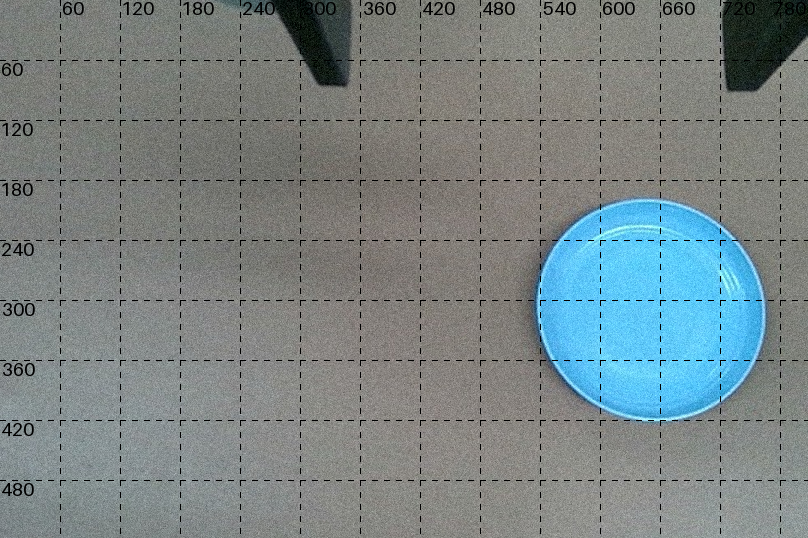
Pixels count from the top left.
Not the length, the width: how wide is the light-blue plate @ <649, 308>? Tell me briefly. The light-blue plate @ <649, 308> has a width of 200 millimeters.
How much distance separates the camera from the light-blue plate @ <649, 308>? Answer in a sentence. The photo places the light-blue plate @ <649, 308> at a depth of 565 millimeters.
